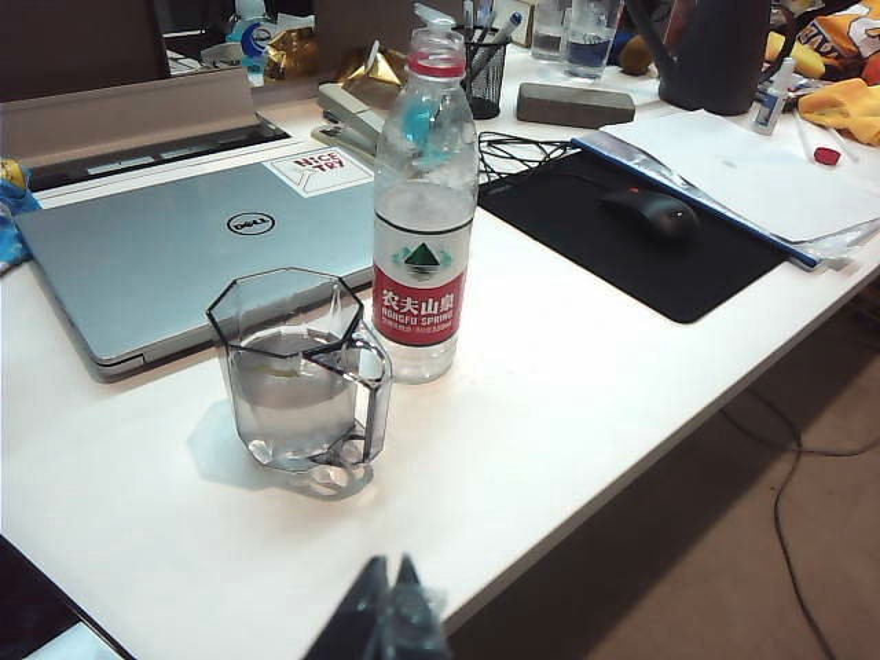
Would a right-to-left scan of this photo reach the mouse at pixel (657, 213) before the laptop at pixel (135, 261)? Yes
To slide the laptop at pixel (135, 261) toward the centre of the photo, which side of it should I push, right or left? Left
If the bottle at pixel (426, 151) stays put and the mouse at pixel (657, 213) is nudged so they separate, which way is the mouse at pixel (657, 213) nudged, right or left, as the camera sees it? Right
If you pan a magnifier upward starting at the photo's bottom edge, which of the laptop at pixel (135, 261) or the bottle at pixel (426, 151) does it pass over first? The laptop
